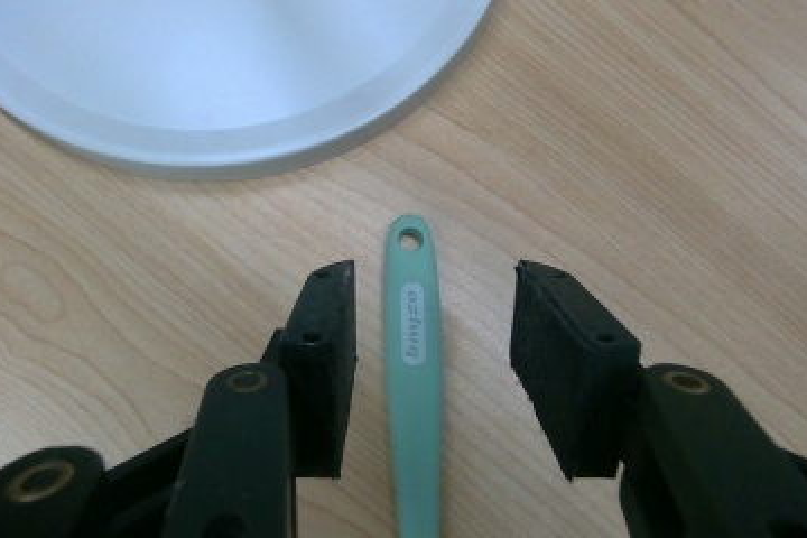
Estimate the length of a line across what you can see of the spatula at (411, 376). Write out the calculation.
True size ≈ 1.7 cm
Endpoints: (386, 376), (442, 376)
Apparent size = 442 − 386 = 56 px
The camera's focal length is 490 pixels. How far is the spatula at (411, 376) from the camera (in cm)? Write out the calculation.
Distance = focal length × true size ÷ apparent size = 490 × 1.7 ÷ 56 = 14.9 cm
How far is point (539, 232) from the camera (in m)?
0.161
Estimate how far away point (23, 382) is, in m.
0.147
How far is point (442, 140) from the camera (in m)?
0.165
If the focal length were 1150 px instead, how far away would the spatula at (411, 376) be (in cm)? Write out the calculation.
Distance = focal length × true size ÷ apparent size = 1150 × 1.7 ÷ 56 = 34.9 cm
